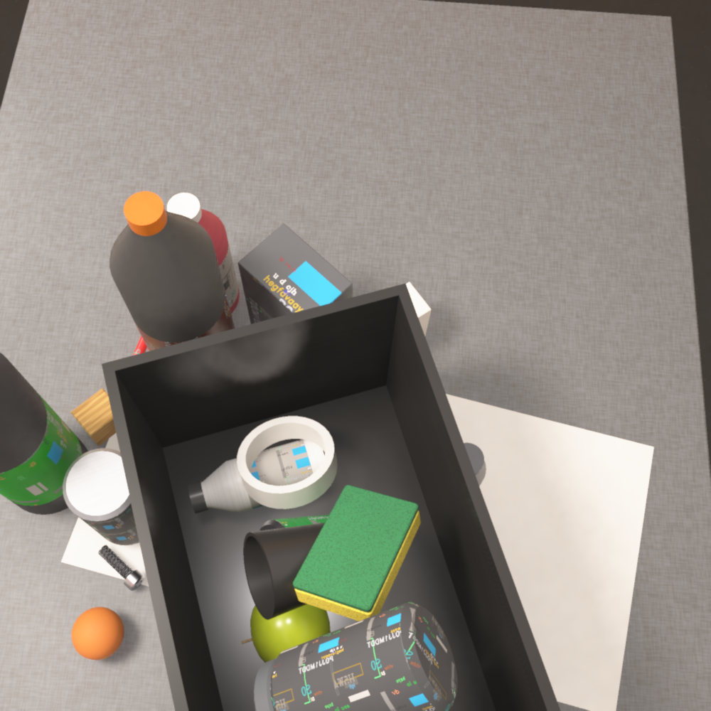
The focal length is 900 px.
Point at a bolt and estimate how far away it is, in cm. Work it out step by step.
Pixel: (122, 568)
Opposite edges: (101, 547), (139, 585)
Apparent size = √((139 − 101)² + (585 − 547)²) = 54 px
Actual size ≈ 5.5 cm
Distance from the camera = focal length × actual size ÷ apparent size = 900 × 5.5 ÷ 54 = 91.7 cm
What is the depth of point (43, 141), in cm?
107.5
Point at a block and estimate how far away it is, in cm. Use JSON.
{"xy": [96, 417], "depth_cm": 90.5}
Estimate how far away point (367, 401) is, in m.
0.952
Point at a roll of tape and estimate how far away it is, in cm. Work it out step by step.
Pixel: (293, 491)
Opposite edges: (239, 474), (334, 450)
Apparent size = √((334 − 239)² + (474 − 450)²) = 98 px
Actual size ≈ 9.1 cm
Distance from the camera = focal length × actual size ÷ apparent size = 900 × 9.1 ÷ 98 = 83.6 cm
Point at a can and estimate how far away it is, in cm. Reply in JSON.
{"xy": [102, 495], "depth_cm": 78.8}
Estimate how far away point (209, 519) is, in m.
0.901
